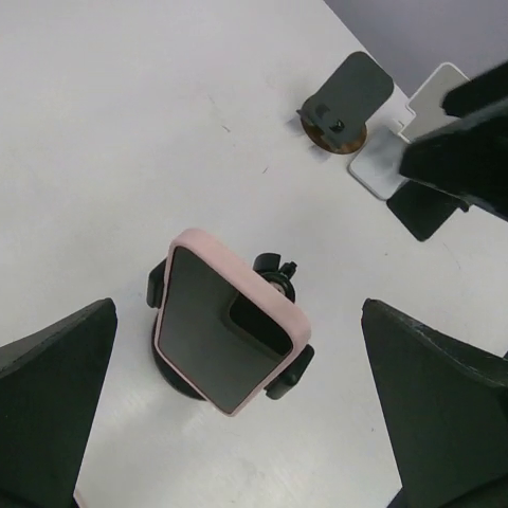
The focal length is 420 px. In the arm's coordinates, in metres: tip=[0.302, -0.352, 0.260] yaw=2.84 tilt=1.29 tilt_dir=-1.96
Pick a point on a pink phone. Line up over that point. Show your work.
Pink phone: at (232, 332)
Spot straight below the gripper: (180, 363)
Offset right in the picture ≈ 0.012 m
Offset up in the picture ≈ 0.004 m
Picture right, in the arm's axes = (cos(yaw), sin(yaw)) = (cos(2.84), sin(2.84)) = (-0.955, 0.297)
Picture up, in the arm's axes = (-sin(yaw), cos(yaw)) = (-0.297, -0.955)
Move = offset right * picture right + offset up * picture up = 0.012 * (-0.955, 0.297) + 0.004 * (-0.297, -0.955) = (-0.013, 0.000) m
Goal = tip + move = (0.302, -0.352) + (-0.013, 0.000) = (0.289, -0.352) m
Length of the move = sqrt((-0.013)^2 + 0.000^2) = 0.013 m
Lined up before moving (within 0.02 m)? 0.013 < 0.02, so yes
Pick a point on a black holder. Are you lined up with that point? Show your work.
Black holder: at (267, 264)
Spot straight below the gripper: (180, 363)
Offset right in the picture ≈ 0.047 m
Offset up in the picture ≈ 0.061 m
Picture right, in the arm's axes = (cos(yaw), sin(yaw)) = (cos(2.84), sin(2.84)) = (-0.955, 0.297)
Picture up, in the arm's axes = (-sin(yaw), cos(yaw)) = (-0.297, -0.955)
Move = offset right * picture right + offset up * picture up = 0.047 * (-0.955, 0.297) + 0.061 * (-0.297, -0.955) = (-0.063, -0.044) m
Goal = tip + move = (0.302, -0.352) + (-0.063, -0.044) = (0.239, -0.396) m
Length of the move = sqrt((-0.063)^2 + (-0.044)^2) = 0.077 m
Lined up (within 0.02 m)? 0.077 >= 0.02, so no
